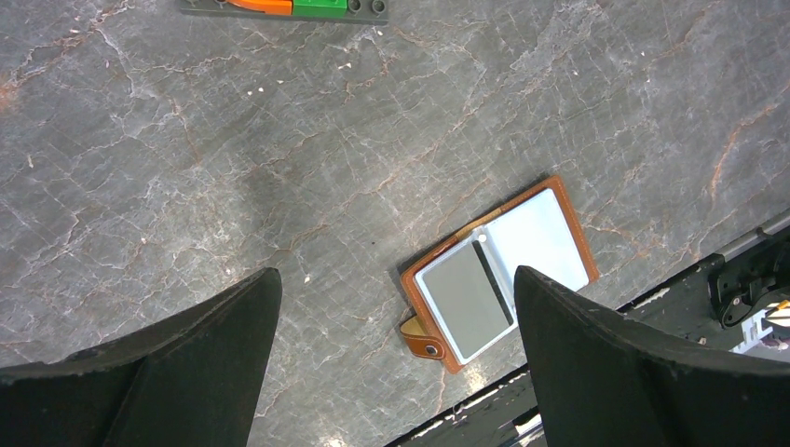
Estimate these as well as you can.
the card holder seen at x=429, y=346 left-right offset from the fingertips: Right by 0.023 metres
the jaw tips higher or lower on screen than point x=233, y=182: Lower
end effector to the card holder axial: 0.043 metres
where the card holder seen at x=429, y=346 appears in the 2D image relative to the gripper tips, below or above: Below
